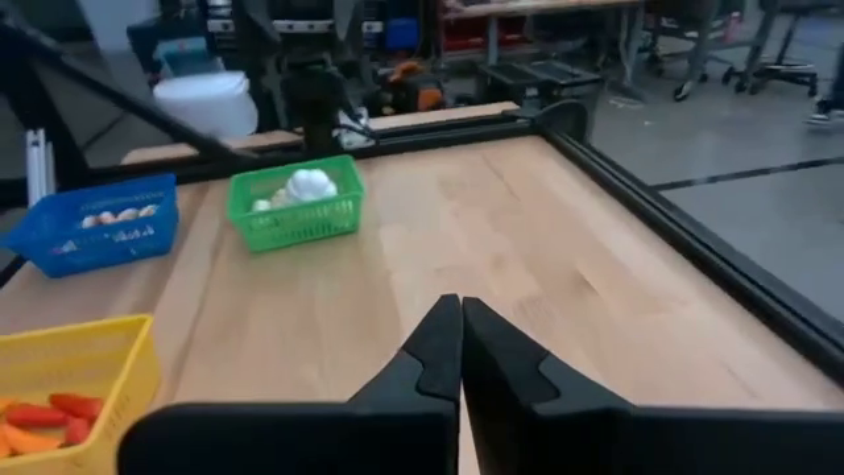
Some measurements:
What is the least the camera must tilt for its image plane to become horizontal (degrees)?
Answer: 56
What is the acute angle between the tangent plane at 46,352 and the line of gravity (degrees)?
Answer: 10
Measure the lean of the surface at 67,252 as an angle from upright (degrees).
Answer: 9
